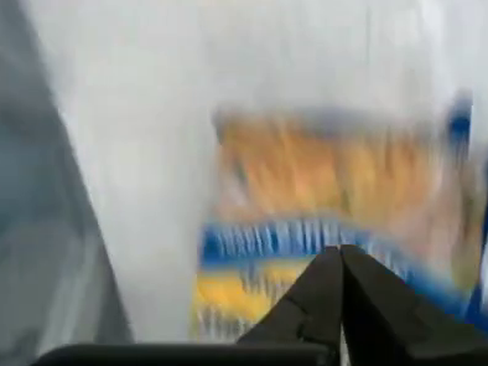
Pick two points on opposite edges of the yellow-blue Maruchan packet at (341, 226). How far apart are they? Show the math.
Real size ≈ 16.0 cm
Endpoints: (205, 225), (485, 228)
Size in pixels = √((485 − 205)² + (228 − 225)²) = 280 px
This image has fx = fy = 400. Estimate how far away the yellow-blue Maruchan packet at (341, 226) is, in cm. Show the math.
Distance from the camera = focal length × real size ÷ size in pixels = 400 × 16.0 ÷ 280 = 22.9 cm
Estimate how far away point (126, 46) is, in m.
0.237
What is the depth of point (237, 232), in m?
0.240
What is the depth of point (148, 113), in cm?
23.9
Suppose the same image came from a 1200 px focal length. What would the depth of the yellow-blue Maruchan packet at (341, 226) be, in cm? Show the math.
Distance from the camera = focal length × real size ÷ size in pixels = 1200 × 16.0 ÷ 280 = 68.6 cm
